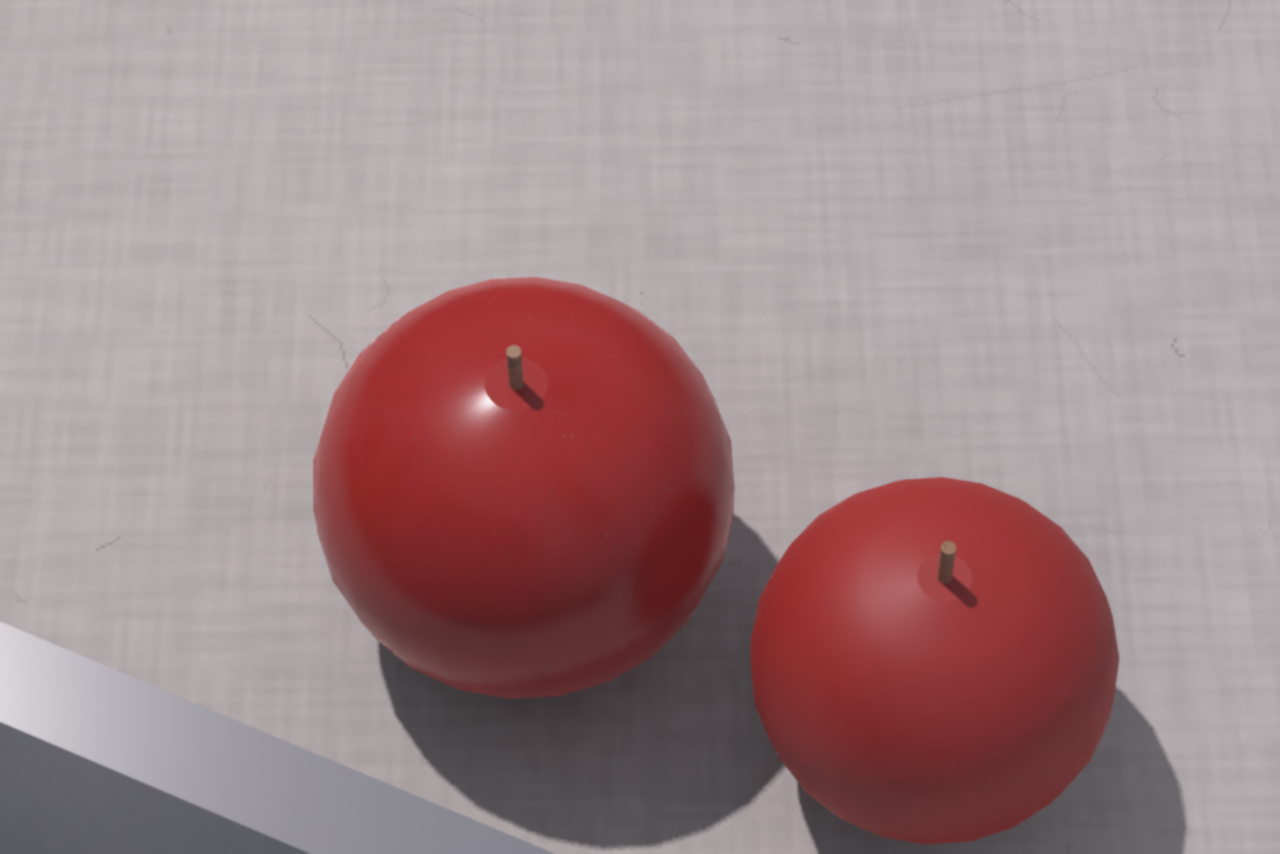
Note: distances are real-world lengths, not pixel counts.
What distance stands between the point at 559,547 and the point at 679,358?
4.5cm

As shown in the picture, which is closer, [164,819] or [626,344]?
[164,819]

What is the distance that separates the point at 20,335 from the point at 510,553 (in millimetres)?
144

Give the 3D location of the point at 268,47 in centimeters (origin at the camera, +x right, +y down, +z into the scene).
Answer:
(-7.7, -7.9, 70.9)

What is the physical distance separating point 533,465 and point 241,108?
15.7 centimetres

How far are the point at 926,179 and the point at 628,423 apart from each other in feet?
0.43

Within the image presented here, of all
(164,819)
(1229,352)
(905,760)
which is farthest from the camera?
(1229,352)

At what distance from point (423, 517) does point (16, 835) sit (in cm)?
17.5

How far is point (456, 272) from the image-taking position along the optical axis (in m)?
0.68

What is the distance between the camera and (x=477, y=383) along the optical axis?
0.58m

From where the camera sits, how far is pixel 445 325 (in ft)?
1.95

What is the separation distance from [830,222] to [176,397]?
0.14 metres

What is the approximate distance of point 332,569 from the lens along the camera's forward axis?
60.2 centimetres

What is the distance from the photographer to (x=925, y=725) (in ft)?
1.87

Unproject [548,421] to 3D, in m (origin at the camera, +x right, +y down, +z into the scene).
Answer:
(-0.016, -0.001, 0.579)

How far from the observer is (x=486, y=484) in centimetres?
57.6

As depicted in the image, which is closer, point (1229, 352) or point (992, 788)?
point (992, 788)

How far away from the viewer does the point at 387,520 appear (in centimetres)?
58.2

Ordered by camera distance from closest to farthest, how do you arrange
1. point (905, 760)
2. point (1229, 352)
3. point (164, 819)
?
1. point (164, 819)
2. point (905, 760)
3. point (1229, 352)

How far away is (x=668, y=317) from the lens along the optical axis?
67.2cm

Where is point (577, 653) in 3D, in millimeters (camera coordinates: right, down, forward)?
(-11, 39, 589)

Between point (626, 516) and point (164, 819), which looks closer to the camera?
point (164, 819)

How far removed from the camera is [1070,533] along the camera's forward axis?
64.6 cm
